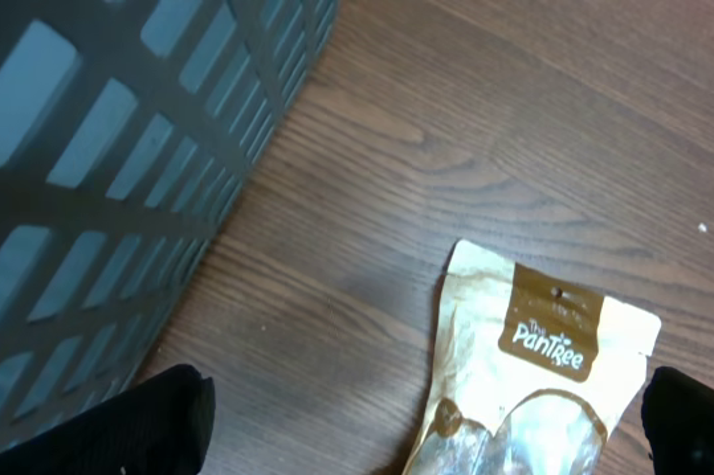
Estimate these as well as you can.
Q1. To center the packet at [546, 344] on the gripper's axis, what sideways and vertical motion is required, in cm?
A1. It's 8.6 cm to the right and 11.1 cm down.

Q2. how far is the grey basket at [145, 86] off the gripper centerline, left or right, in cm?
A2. It comes to 7.1 cm to the left.

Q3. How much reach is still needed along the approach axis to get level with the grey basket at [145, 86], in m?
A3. Approximately 0.049 m.

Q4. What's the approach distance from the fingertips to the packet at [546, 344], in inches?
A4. 5.8 in.

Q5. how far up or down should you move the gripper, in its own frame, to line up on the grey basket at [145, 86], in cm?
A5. Move the gripper 5.9 cm up.

